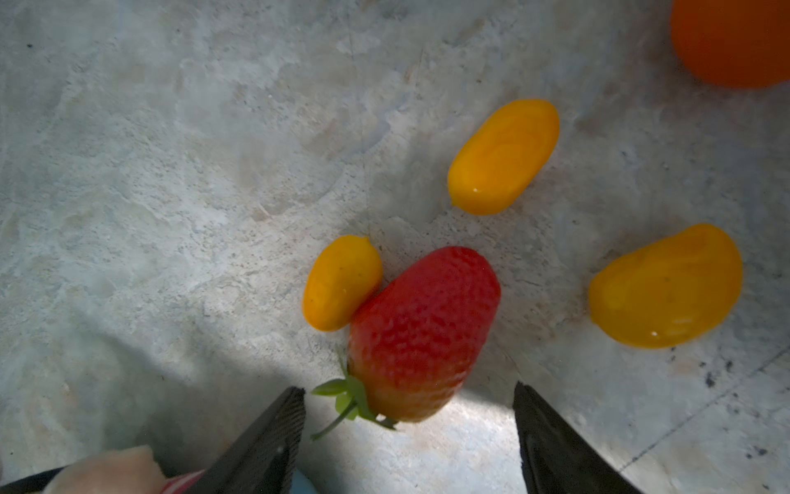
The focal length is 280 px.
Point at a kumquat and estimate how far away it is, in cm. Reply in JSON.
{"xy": [342, 282], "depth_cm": 9.5}
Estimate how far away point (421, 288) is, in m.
0.089
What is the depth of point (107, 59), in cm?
13.5
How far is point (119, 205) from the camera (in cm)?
14.2
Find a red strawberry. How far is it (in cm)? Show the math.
Pixel: (421, 334)
Opposite edges: (355, 313), (468, 374)
Size in the image = √((468 − 355)² + (374 − 313)²) = 128 px
Physical size ≈ 4.0 cm
Depth = focal length × physical size / size in the image = 280 × 4.0 / 128 = 8.8 cm
